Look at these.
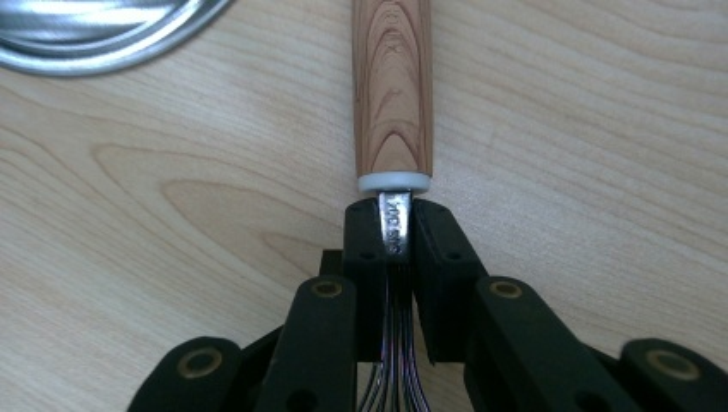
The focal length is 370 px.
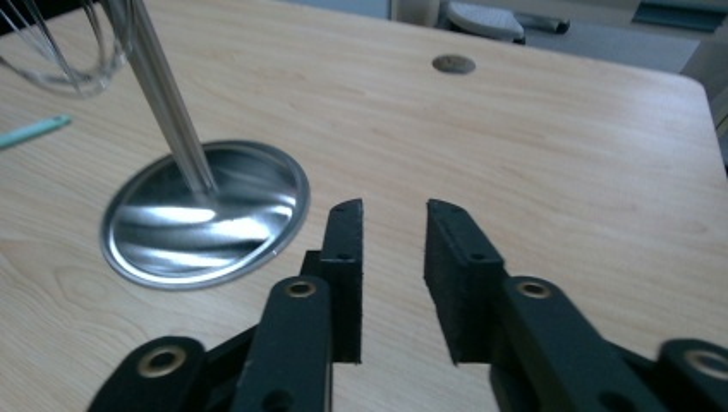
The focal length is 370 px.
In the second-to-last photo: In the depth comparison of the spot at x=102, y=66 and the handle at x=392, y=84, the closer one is the handle at x=392, y=84.
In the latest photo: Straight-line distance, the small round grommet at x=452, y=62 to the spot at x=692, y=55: 164.7 centimeters.
